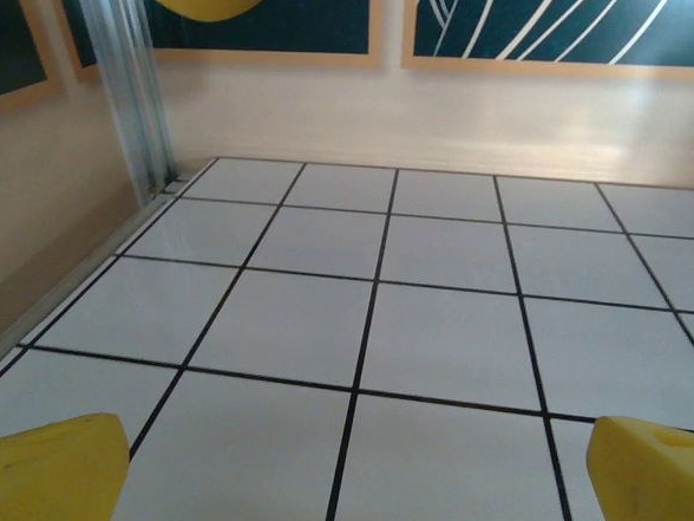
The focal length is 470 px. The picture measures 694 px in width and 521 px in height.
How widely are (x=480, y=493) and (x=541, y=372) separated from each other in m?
0.087

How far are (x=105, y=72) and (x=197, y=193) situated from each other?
0.144 m

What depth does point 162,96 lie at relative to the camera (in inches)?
19.53

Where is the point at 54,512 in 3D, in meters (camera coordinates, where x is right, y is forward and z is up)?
(-0.046, 0.073, -0.040)

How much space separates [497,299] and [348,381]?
124 millimetres

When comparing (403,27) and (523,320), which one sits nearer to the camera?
(523,320)

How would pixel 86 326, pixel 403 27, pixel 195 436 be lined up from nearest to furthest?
pixel 195 436
pixel 86 326
pixel 403 27

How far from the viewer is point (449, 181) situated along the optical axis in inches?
18.50

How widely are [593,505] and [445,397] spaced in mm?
80

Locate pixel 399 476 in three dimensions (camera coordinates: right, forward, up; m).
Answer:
(0.024, 0.210, -0.099)

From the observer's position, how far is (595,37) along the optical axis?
1.323ft

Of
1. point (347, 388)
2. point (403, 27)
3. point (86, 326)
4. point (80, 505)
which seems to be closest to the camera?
point (80, 505)

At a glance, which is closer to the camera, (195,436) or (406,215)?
(195,436)

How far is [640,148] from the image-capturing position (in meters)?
0.446

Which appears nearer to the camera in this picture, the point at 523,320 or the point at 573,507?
the point at 573,507

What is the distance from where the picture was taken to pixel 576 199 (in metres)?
0.436

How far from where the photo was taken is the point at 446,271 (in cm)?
34.4

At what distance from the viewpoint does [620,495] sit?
0.083m

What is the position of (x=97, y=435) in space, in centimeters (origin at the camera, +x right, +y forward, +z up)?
(-4.6, 8.4, -3.2)

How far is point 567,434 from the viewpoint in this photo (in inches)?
8.98

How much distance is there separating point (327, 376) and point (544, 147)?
0.337m

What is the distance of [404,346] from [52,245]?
12.66 inches

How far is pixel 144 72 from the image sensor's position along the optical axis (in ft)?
1.549
